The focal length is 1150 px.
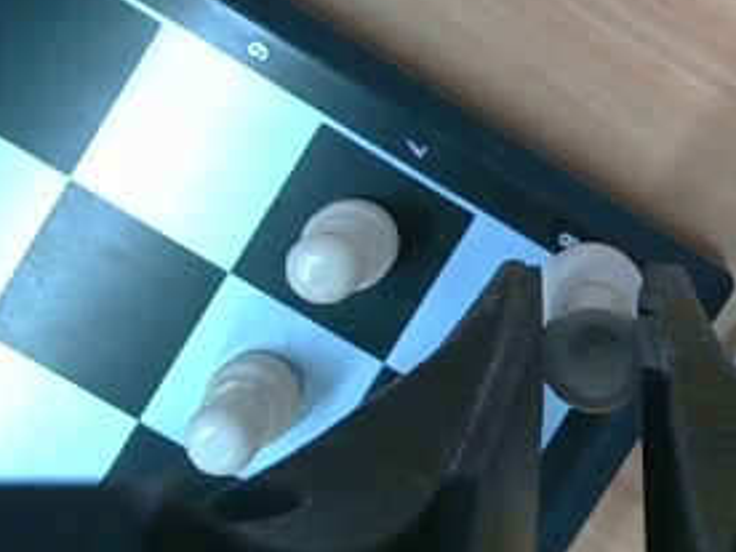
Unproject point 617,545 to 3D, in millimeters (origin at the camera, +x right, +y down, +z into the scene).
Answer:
(50, 54, 231)

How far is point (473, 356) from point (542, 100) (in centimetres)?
11.4

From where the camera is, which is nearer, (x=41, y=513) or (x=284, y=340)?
(x=41, y=513)

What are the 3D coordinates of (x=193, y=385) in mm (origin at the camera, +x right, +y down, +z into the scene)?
(-29, 19, 220)

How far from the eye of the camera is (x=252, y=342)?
0.710 ft

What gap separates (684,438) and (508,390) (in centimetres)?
1.9

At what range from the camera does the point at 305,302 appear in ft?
0.700

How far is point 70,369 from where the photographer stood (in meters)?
0.222

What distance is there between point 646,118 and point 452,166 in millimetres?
40

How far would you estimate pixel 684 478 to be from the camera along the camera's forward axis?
78 mm

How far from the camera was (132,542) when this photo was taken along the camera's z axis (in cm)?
3.8

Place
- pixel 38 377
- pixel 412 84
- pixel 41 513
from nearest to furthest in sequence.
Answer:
1. pixel 41 513
2. pixel 412 84
3. pixel 38 377

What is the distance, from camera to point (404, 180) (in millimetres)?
206

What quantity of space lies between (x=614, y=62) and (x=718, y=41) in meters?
0.020

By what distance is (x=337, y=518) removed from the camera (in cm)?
7.3

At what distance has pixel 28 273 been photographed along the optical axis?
8.66 inches

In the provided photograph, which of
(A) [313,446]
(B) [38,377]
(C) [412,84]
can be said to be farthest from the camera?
(B) [38,377]

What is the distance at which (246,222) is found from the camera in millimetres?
212

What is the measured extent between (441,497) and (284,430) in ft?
0.449

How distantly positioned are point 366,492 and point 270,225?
0.446 feet

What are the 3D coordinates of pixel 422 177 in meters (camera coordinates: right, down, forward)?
(0.010, -0.017, 0.206)

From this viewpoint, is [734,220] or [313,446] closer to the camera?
[313,446]

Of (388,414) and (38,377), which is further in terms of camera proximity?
(38,377)
